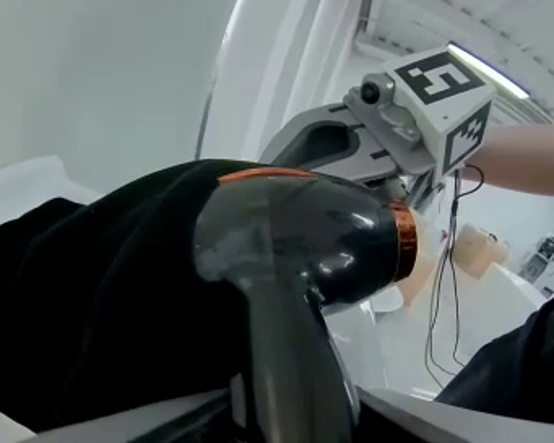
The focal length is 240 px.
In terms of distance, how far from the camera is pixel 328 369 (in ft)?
0.261

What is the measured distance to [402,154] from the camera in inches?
6.82

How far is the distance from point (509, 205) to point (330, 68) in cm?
313.6

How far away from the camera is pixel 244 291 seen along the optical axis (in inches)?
3.85

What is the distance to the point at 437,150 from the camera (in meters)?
0.156

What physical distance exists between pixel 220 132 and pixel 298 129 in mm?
947

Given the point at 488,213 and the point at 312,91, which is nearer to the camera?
the point at 312,91

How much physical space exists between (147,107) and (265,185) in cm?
76.0

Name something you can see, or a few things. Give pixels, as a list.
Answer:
- bag (49, 317)

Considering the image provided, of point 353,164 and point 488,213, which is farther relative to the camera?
point 488,213

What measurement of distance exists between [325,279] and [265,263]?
0.028 m

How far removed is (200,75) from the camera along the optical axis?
85.5 centimetres

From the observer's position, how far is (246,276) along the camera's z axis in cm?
10.2

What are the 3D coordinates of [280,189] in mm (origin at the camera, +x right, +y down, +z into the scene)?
(1, -15, 117)

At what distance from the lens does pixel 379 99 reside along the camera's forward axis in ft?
0.595

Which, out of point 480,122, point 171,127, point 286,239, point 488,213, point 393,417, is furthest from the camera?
point 488,213

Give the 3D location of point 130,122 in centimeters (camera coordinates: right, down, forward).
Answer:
(-41.5, -29.5, 65.0)

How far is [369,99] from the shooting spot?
0.612ft
